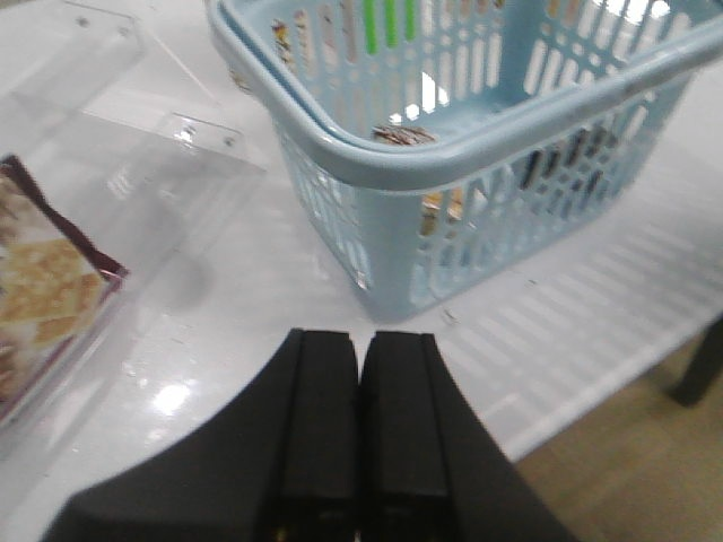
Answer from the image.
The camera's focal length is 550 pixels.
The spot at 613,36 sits 442 mm from the camera.
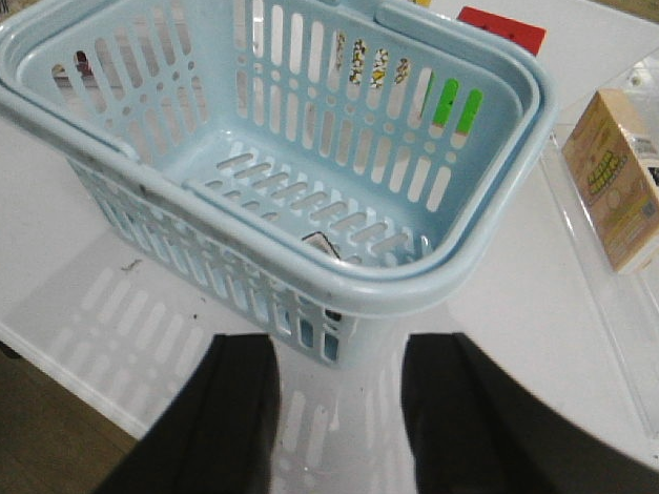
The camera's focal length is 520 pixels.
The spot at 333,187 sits 491 mm from the camera.
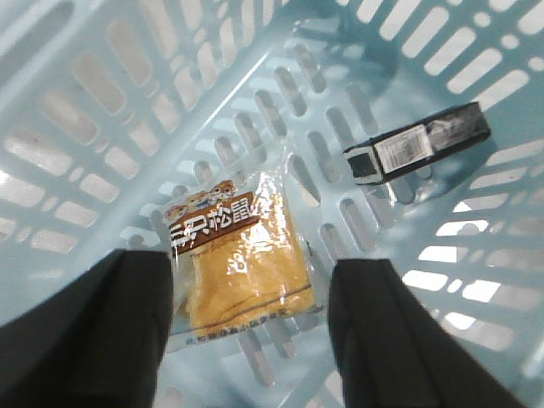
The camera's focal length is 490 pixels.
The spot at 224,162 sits 333 mm from the camera.
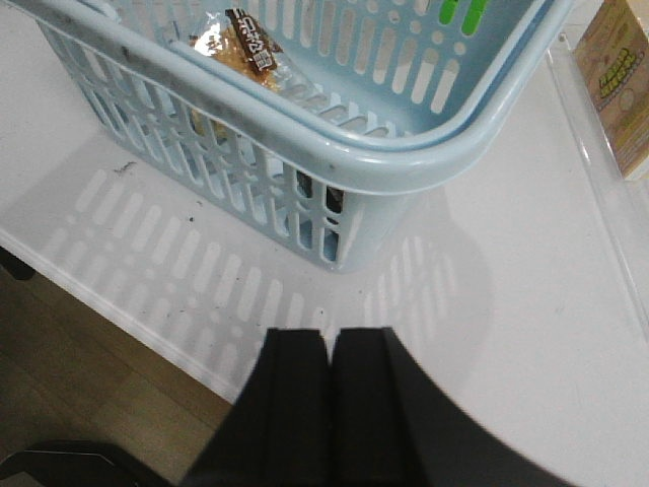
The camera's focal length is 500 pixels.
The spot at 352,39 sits 417 mm from the camera.
